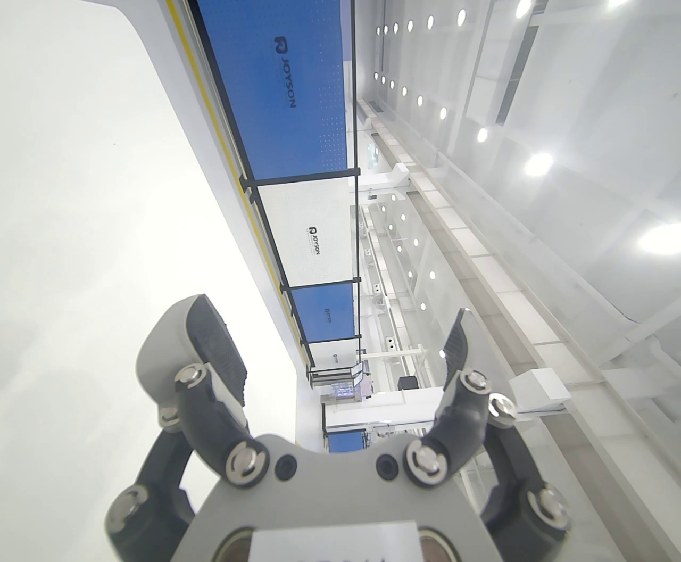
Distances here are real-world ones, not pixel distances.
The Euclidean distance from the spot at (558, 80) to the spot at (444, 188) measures two hundred fifty-four centimetres.
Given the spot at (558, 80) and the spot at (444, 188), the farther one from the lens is the spot at (444, 188).
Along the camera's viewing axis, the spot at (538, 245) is three hundred sixty-eight centimetres out.
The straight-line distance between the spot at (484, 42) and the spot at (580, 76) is two hundred one centimetres.
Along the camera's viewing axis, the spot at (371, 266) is seven hundred centimetres out.
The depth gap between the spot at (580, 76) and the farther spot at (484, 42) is one hundred thirteen centimetres.
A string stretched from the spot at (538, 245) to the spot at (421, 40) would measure five hundred fifty-five centimetres.
